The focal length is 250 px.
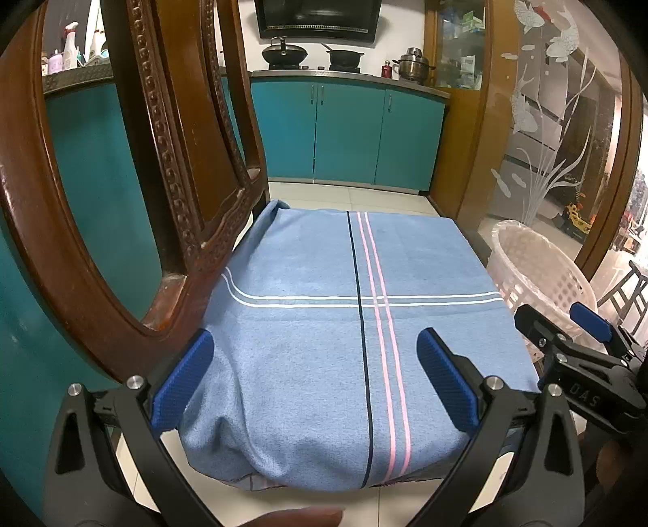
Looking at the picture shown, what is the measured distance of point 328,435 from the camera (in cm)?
18.0

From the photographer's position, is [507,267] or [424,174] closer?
[507,267]

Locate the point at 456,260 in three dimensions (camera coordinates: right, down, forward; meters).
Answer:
(0.247, -0.001, 0.382)

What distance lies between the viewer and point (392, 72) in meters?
1.467

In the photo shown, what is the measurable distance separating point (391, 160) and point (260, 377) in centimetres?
160.8

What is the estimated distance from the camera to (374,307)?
30.4cm

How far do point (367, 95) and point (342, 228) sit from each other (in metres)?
1.261

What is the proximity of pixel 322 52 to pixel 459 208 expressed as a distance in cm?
142.7

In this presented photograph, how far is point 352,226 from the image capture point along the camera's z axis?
0.451m

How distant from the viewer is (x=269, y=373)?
0.738ft

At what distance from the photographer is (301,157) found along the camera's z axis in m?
1.517

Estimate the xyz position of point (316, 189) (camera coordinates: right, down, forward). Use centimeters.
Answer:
(1.7, -47.4, 160.9)

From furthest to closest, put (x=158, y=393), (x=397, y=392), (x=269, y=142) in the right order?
(x=269, y=142)
(x=397, y=392)
(x=158, y=393)

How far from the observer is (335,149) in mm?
1480

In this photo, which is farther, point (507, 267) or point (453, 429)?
point (507, 267)

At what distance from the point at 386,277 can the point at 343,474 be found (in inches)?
10.32

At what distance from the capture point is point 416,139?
4.596 feet
